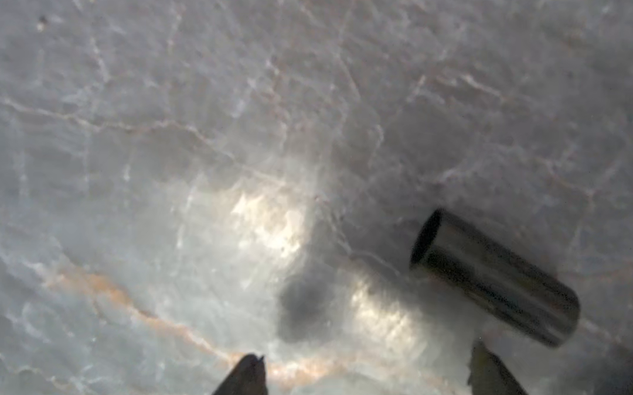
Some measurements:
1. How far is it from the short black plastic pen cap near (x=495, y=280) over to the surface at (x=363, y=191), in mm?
~34 mm
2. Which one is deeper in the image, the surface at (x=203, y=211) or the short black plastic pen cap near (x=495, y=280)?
Probably the surface at (x=203, y=211).
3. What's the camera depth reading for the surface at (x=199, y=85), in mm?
I'd say 93 mm.
